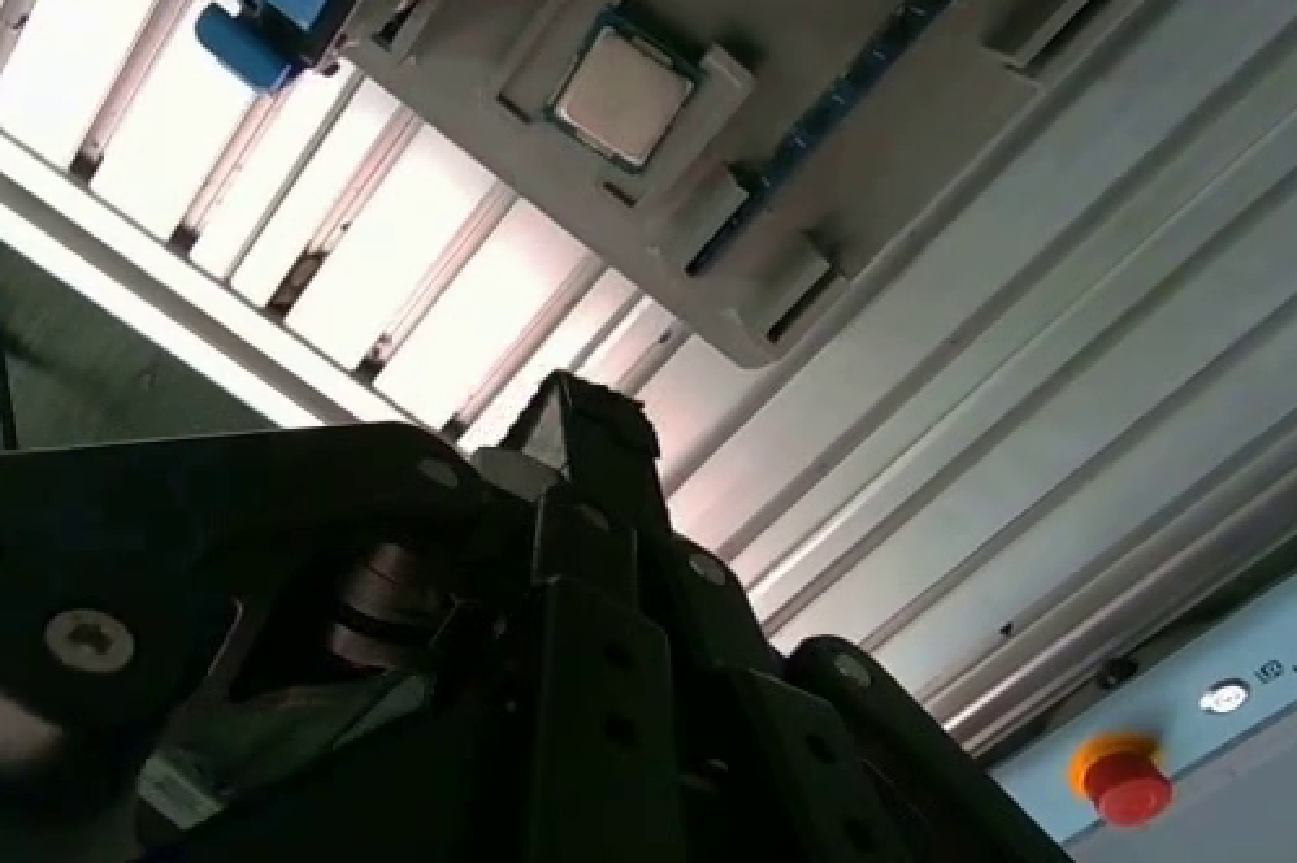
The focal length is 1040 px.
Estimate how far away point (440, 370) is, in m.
0.39
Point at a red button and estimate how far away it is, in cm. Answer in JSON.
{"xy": [1129, 794], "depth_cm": 40.2}
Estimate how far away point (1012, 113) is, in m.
0.33
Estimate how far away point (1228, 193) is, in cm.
34.0
